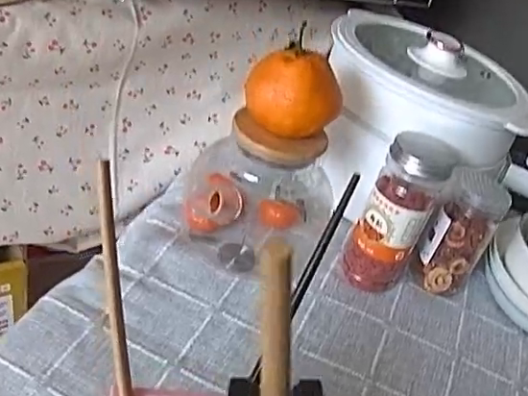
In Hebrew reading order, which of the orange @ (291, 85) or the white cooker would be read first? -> The white cooker
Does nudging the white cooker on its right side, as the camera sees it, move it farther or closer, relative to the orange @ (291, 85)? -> Closer
